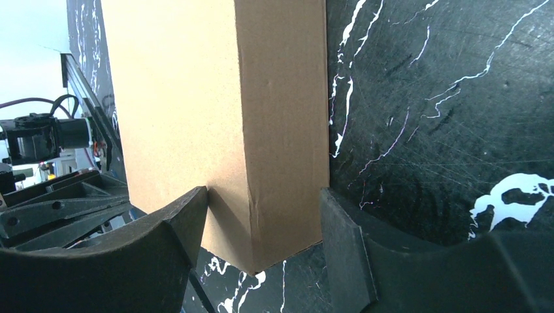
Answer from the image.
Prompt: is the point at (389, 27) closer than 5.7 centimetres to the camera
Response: No.

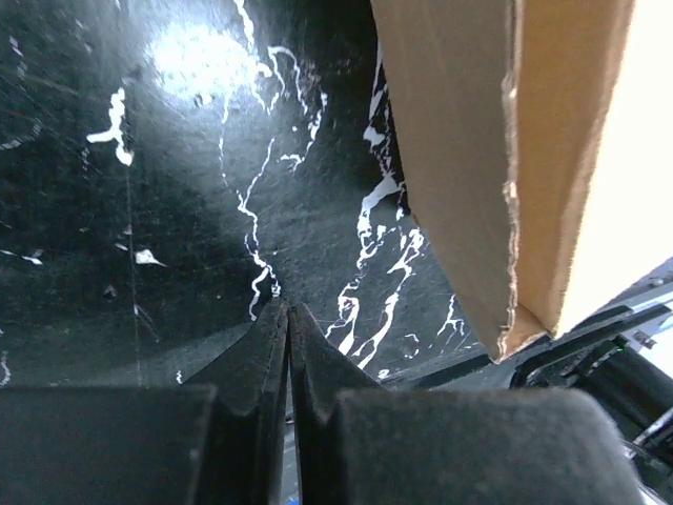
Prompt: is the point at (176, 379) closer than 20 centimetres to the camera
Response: Yes.

